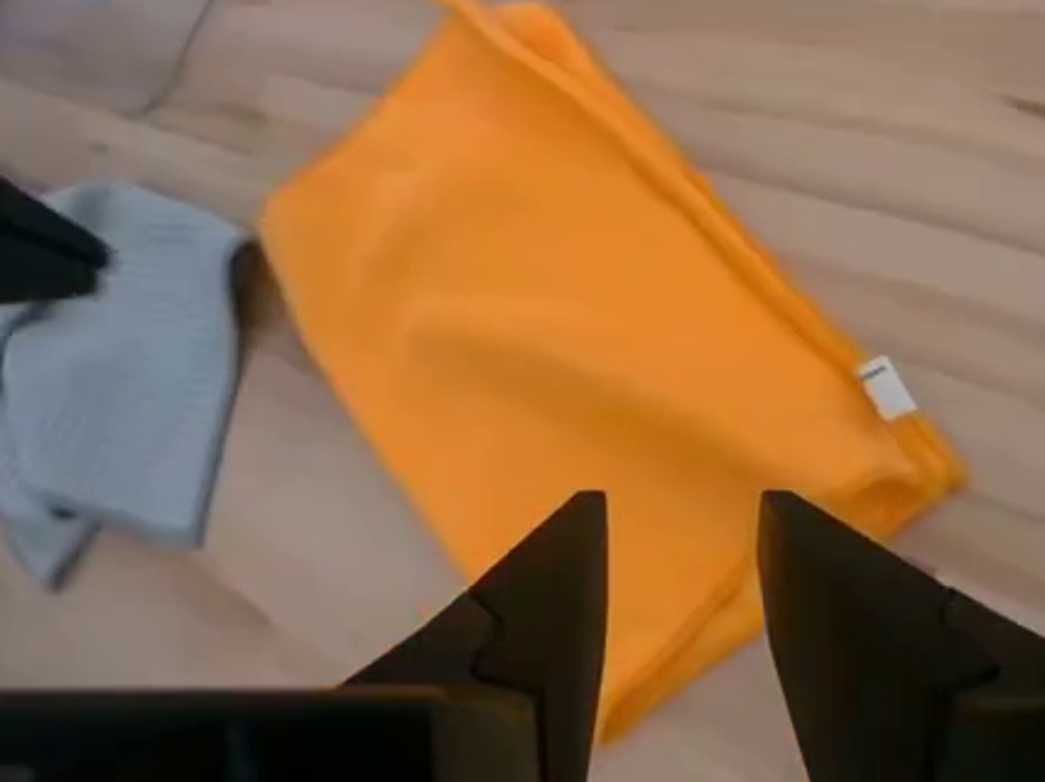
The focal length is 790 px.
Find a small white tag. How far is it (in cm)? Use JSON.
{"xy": [879, 376], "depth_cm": 28.0}
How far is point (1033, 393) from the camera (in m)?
0.265
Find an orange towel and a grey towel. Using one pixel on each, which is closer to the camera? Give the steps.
Orange towel: pixel (567, 341), depth ≈ 32.4 cm
Grey towel: pixel (67, 393), depth ≈ 41.5 cm
Comparison: 32.4 < 41.5
Closer: orange towel
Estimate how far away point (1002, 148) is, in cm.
28.5
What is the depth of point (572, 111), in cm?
34.7
